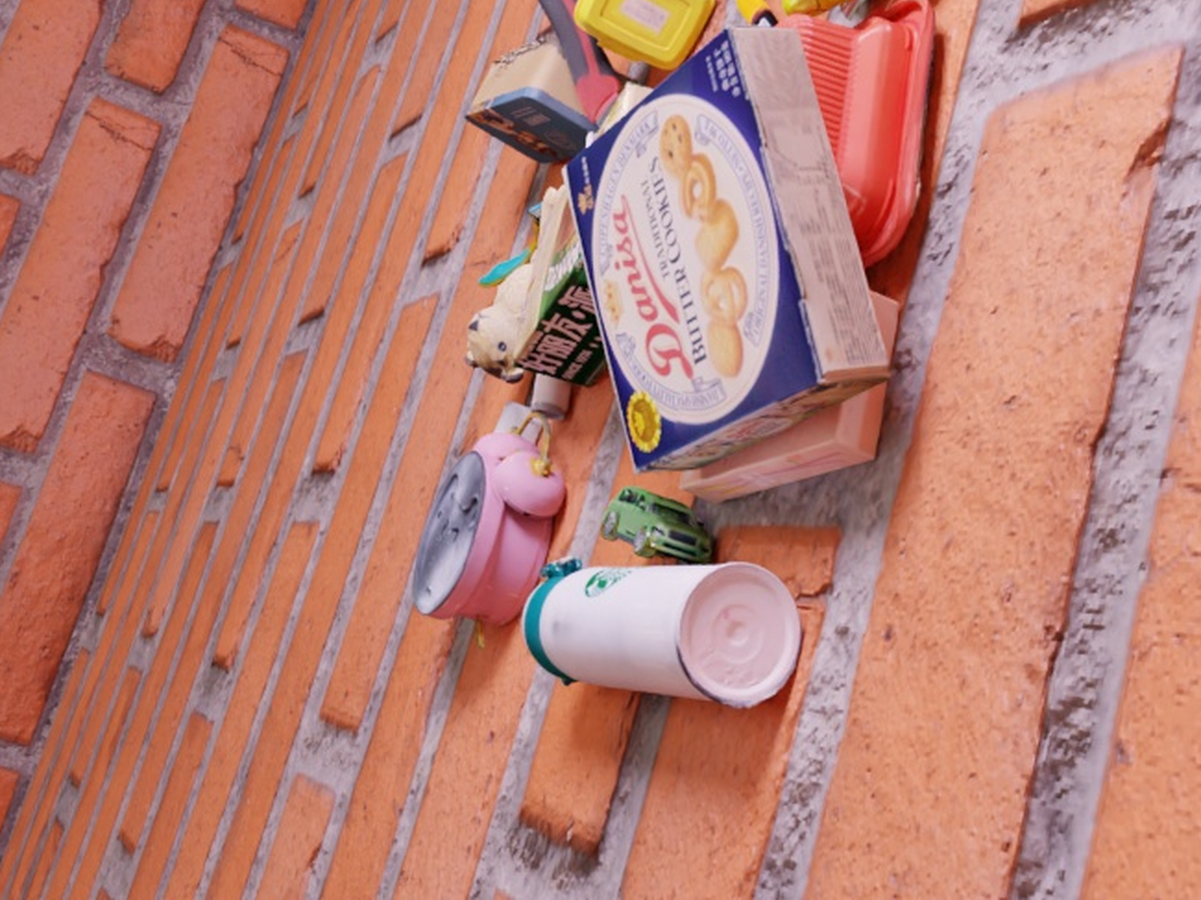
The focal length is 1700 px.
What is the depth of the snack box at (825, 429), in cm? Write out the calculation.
Opposite edges: (697, 497), (900, 303)
Actual span ~ 14.7 cm
Span in the image = sqrt((900 - 697)**2 + (497 - 303)**2) = 281 px
Depth = focal length * actual span / span in the image = 1700 * 14.7 / 281 = 88.9 cm
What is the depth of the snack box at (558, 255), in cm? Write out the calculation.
Opposite edges: (625, 82), (573, 384)
Actual span ~ 19.9 cm
Span in the image = sqrt((625 - 573)**2 + (384 - 82)**2) = 306 px
Depth = focal length * actual span / span in the image = 1700 * 19.9 / 306 = 110.6 cm
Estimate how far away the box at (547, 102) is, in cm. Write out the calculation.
Opposite edges: (495, 61), (580, 149)
Actual span ~ 10.0 cm
Span in the image = sqrt((580 - 495)**2 + (149 - 61)**2) = 122 px
Depth = focal length * actual span / span in the image = 1700 * 10.0 / 122 = 139.3 cm
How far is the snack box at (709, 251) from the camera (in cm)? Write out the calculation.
Opposite edges: (677, 69), (779, 432)
Actual span ~ 19.2 cm
Span in the image = sqrt((779 - 677)**2 + (432 - 69)**2) = 377 px
Depth = focal length * actual span / span in the image = 1700 * 19.2 / 377 = 86.6 cm
